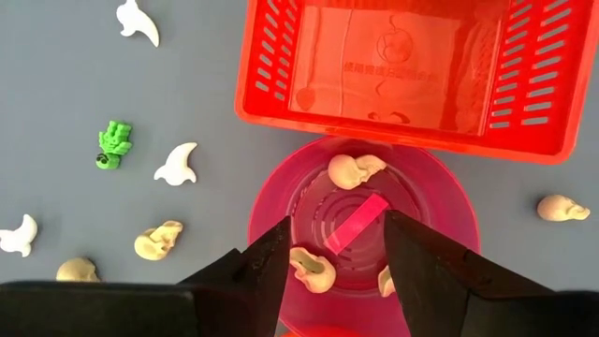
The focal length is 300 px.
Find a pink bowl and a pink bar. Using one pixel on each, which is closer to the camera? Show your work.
Pink bowl: pixel (449, 202), depth ≈ 16.1 cm
Pink bar: pixel (360, 223), depth ≈ 19.7 cm
Compare the depths: 16.1 < 19.7
Closer to the camera: pink bowl
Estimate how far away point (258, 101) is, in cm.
15.7
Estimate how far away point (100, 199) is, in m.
0.224
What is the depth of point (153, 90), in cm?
21.3
